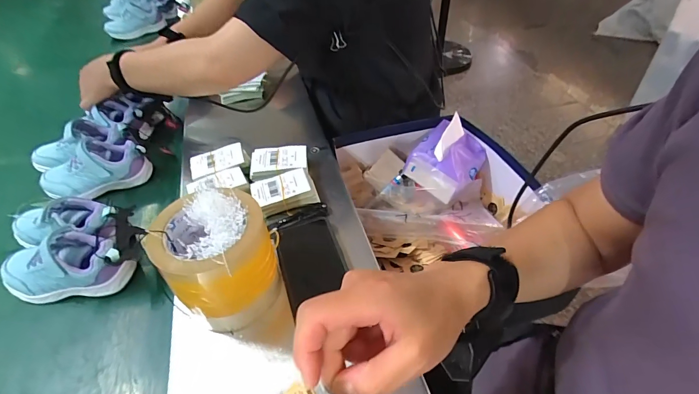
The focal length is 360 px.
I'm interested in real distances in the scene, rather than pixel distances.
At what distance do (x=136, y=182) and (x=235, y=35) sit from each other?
0.290 metres

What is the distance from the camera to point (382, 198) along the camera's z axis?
2.145ft

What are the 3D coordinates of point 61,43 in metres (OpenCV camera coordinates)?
(-0.903, -0.480, 1.127)

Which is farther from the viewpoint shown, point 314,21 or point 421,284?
point 314,21

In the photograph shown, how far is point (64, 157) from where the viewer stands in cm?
59.2

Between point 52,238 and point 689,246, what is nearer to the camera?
point 689,246

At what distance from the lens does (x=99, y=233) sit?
1.494 feet

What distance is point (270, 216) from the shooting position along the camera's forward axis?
497 millimetres

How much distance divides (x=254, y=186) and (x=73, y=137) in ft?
1.085

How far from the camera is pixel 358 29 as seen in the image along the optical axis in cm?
55.8

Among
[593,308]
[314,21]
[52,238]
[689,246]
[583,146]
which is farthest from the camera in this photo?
[583,146]

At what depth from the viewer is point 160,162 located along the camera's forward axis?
24.54 inches

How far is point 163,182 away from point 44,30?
44.57 inches

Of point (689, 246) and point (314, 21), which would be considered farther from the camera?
point (314, 21)

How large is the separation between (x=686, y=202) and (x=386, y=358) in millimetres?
180

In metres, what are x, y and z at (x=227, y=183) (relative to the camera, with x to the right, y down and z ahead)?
(-0.173, -0.019, 0.508)

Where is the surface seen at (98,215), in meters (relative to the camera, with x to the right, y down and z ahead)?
(-0.330, 0.024, 0.472)

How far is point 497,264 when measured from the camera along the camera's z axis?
0.260m

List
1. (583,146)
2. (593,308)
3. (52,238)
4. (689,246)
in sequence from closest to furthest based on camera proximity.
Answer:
(689,246) < (593,308) < (52,238) < (583,146)

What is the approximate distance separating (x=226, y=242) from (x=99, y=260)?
0.197 metres

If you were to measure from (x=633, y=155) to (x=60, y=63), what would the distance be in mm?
1376

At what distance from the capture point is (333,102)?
0.705m

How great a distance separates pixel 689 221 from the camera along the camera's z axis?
18.6 centimetres
